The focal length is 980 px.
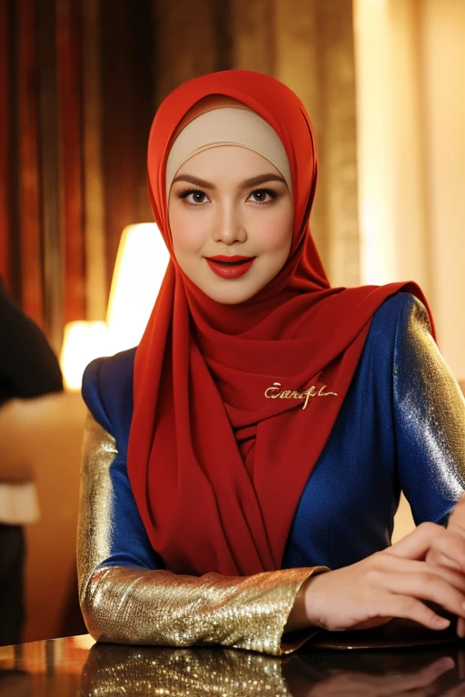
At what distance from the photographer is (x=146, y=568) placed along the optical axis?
113 centimetres

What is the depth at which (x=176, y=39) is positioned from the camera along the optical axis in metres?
3.96

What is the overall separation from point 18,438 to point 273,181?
3.58ft

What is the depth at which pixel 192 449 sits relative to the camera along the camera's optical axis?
1176 mm

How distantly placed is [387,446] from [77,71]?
3164 mm

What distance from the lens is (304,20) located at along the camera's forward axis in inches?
127

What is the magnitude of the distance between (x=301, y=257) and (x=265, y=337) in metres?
0.13

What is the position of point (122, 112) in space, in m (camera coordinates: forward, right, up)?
(4.08, -0.46, 0.98)

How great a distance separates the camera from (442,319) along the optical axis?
3.01 metres

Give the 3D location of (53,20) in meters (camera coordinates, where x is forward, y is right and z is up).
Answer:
(3.92, -0.72, 1.31)

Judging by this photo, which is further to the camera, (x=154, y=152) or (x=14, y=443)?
(x=14, y=443)

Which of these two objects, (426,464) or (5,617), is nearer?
(426,464)

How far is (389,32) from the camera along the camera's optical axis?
311cm

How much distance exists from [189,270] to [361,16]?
2.23 meters

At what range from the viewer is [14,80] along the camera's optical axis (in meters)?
3.87

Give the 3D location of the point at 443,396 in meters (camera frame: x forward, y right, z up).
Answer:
(1.14, 0.25, -0.06)

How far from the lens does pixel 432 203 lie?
119 inches

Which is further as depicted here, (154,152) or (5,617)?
(5,617)

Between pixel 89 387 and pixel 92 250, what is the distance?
2715 mm

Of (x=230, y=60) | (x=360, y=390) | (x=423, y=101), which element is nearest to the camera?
(x=360, y=390)

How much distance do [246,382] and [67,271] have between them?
9.25 feet

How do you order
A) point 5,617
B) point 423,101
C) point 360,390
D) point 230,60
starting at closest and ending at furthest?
point 360,390 < point 5,617 < point 423,101 < point 230,60

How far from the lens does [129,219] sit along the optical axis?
4.09 m
